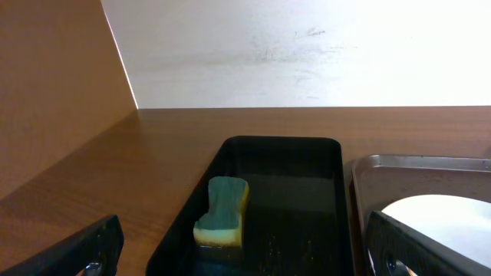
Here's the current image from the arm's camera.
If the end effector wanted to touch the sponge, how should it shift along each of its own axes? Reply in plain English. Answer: The hand-frame displacement from the fingertips to the sponge is 1.2 inches left, 5.5 inches down and 5.2 inches forward.
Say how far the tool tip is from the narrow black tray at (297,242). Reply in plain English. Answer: The narrow black tray sits 8.5 inches from the gripper's fingertips.
